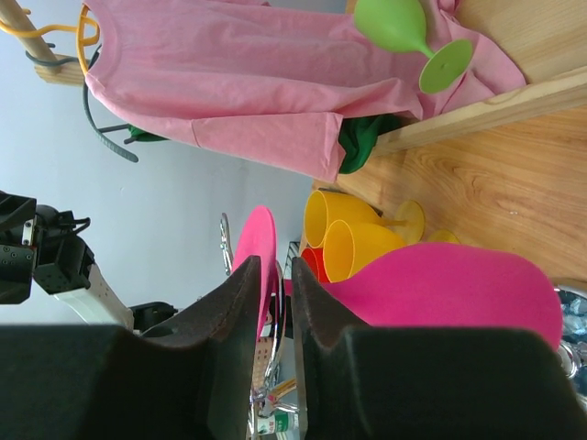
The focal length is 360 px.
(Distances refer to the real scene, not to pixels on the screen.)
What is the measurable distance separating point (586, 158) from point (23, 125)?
3.206 feet

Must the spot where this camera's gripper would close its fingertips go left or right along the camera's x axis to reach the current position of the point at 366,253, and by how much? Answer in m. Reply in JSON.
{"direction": "right", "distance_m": 0.095}

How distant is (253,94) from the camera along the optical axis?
17.25 inches

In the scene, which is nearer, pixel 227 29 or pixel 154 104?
pixel 154 104

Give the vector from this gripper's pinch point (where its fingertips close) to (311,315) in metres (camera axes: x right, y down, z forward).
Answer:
(0.011, 0.004, -0.065)

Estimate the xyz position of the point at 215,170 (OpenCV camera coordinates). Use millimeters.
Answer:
(-199, -122, 936)

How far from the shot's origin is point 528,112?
1.217 feet

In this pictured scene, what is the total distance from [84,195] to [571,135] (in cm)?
93.1

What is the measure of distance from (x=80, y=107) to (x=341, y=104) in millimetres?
640

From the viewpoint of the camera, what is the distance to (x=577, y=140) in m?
0.343

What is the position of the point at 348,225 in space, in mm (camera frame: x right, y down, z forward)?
(69, 10, 433)

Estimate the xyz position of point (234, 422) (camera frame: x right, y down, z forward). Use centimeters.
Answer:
(-1.3, 4.7, 8.2)

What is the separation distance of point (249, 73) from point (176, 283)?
0.687 m

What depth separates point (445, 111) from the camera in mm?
483

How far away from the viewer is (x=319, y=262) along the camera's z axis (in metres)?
0.531

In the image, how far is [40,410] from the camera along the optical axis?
0.029 m

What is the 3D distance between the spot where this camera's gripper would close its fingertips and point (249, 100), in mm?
332

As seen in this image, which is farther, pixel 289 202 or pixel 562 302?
pixel 289 202

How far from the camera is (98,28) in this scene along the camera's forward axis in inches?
18.94

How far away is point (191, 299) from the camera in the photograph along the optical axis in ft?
3.456

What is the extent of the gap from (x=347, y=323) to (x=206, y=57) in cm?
52.1

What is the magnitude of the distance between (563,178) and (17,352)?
1.448ft

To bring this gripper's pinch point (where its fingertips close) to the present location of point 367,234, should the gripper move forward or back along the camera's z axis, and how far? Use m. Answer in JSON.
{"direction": "forward", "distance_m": 0.281}

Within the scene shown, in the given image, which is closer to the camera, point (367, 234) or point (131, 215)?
point (367, 234)

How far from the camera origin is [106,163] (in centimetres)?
84.9

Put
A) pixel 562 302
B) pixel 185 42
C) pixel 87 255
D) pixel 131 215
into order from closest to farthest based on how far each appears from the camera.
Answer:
pixel 562 302 → pixel 185 42 → pixel 87 255 → pixel 131 215

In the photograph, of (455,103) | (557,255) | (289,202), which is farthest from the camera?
(289,202)
